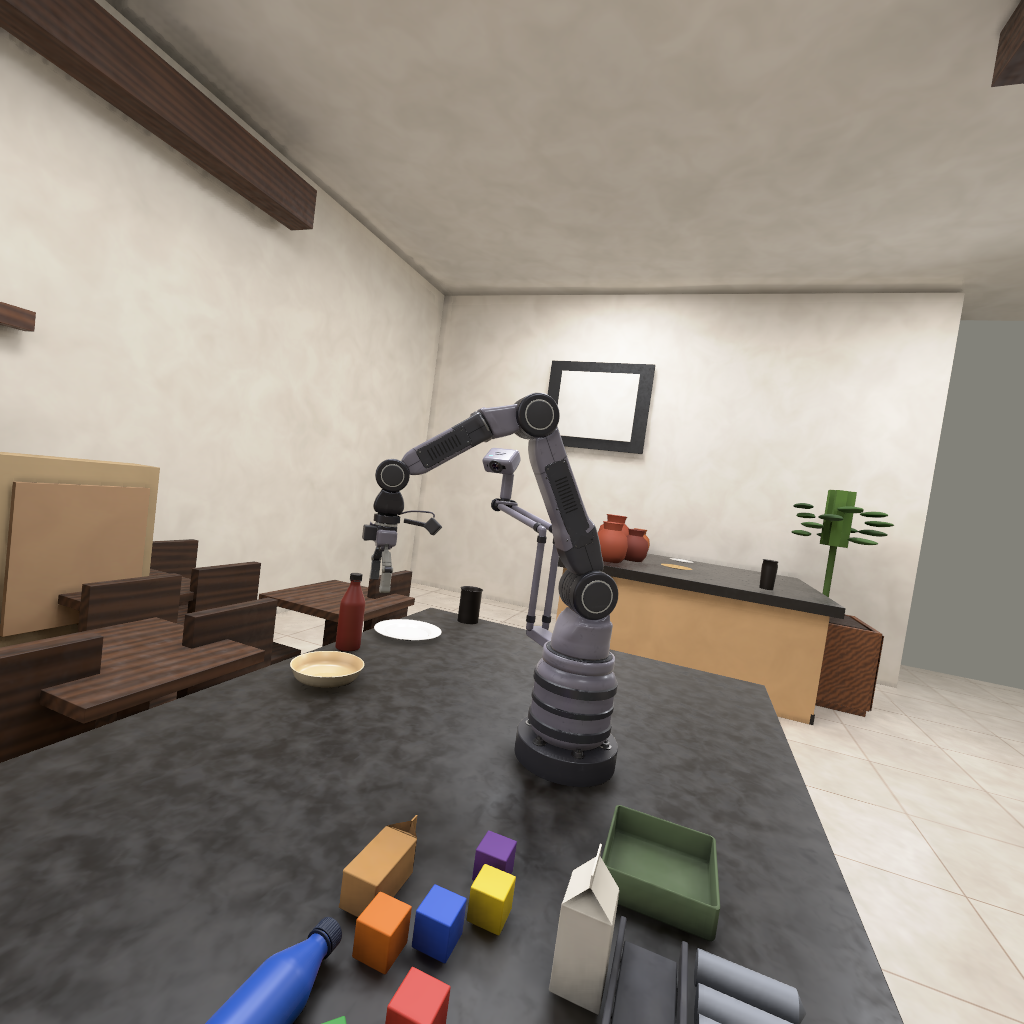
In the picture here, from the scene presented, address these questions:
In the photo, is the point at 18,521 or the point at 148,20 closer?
the point at 18,521

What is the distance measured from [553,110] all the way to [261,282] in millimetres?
2480

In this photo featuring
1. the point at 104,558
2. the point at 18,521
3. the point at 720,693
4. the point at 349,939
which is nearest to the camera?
the point at 349,939

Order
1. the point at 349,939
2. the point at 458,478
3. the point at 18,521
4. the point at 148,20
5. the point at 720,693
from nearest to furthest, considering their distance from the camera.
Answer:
the point at 349,939, the point at 720,693, the point at 18,521, the point at 148,20, the point at 458,478

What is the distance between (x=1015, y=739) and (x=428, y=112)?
636.8cm

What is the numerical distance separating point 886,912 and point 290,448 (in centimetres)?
474.9

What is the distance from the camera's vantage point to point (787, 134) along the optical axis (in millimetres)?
3137

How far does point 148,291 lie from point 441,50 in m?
2.297

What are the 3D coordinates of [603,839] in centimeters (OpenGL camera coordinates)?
(14.3, -51.3, -78.4)

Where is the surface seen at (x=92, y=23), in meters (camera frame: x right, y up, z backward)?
(-2.087, 2.430, -2.490)

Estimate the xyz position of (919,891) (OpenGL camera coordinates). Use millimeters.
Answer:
(1683, -1567, -2067)

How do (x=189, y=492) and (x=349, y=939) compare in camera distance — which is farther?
(x=189, y=492)

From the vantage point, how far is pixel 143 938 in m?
0.532

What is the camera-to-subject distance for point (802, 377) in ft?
16.848

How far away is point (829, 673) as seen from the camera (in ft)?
13.280

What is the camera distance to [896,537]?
4860mm

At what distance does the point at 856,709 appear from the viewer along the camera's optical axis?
398.4 centimetres

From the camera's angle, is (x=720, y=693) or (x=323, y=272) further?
(x=323, y=272)

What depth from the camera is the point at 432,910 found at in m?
0.563

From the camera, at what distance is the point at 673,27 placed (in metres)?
2.541

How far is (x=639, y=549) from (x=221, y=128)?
433.9 centimetres

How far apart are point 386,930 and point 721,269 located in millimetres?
5716

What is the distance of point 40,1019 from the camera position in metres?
0.447
